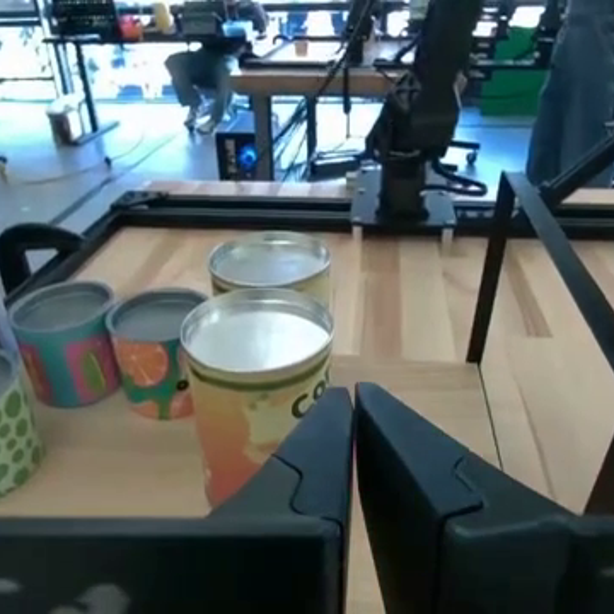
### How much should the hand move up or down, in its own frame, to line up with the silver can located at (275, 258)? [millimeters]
21 mm down

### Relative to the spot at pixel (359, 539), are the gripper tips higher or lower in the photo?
higher

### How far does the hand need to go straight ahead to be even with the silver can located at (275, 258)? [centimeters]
about 20.3 cm

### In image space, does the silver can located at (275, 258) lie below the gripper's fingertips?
no

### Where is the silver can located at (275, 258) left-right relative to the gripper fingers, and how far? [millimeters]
23 mm left

